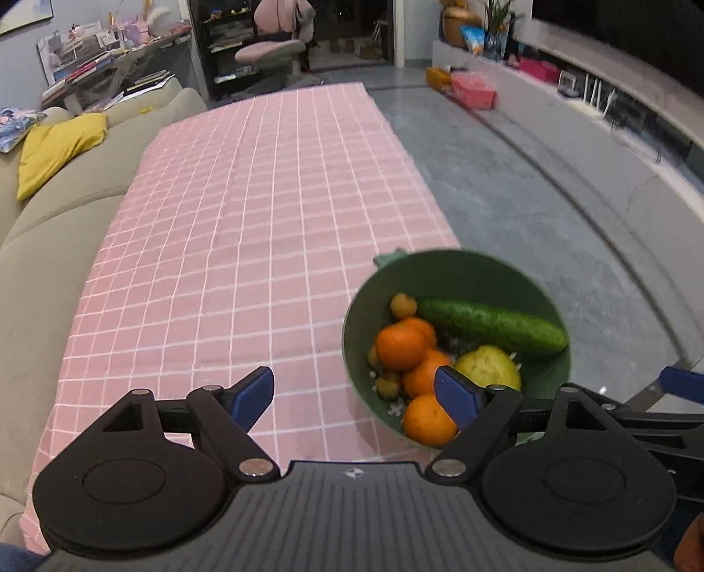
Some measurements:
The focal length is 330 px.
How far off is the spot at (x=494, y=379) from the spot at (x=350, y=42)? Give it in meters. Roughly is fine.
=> Looks like 4.07m.
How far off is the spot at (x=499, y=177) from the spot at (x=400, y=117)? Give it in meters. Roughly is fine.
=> Looks like 0.73m.
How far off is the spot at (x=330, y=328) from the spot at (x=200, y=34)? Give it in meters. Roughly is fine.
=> Looks like 2.73m.
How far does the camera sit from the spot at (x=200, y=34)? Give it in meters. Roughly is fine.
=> Looks like 1.73m.
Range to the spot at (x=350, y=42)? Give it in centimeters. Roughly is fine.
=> Its depth is about 300cm.
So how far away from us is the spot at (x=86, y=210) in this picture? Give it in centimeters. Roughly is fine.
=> Approximately 59cm.
